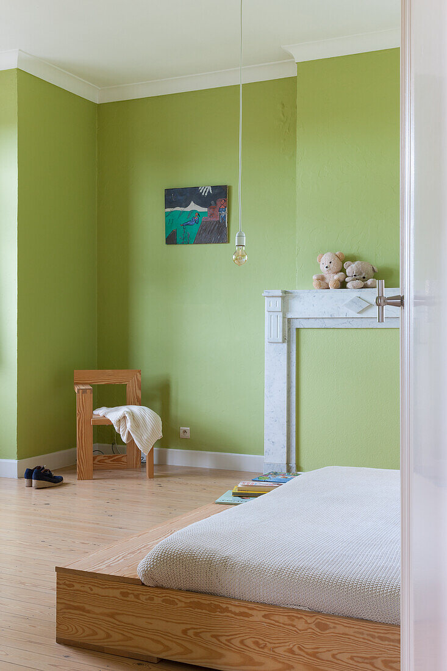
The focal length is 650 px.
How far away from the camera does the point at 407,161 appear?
997 mm

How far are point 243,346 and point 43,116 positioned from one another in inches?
89.8

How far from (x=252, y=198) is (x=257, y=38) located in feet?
3.61

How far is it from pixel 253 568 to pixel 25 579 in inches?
50.2

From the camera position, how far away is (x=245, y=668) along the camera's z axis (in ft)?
5.68

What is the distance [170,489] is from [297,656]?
2.60 meters

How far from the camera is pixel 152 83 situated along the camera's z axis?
17.2 feet

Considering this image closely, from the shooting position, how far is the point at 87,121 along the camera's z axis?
17.6 ft

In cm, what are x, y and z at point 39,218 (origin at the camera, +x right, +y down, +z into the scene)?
(-137, -87, 486)

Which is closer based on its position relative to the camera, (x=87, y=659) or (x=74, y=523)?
(x=87, y=659)

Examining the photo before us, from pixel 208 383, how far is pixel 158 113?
2188 mm

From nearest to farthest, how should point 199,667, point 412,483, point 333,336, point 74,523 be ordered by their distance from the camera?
1. point 412,483
2. point 199,667
3. point 74,523
4. point 333,336

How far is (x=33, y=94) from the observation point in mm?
4801

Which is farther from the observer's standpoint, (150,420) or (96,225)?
(96,225)

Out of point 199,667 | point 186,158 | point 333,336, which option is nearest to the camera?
point 199,667

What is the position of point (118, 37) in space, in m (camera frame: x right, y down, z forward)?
(-0.71, -2.01, 4.42)

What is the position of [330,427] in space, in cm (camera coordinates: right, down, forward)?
(71, 61, 432)

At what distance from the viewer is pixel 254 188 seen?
491 centimetres

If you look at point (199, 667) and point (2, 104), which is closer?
point (199, 667)

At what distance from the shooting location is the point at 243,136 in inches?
194

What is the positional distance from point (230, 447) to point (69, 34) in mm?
3117

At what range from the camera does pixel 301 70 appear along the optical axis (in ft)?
14.9

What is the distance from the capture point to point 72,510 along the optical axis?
370 cm
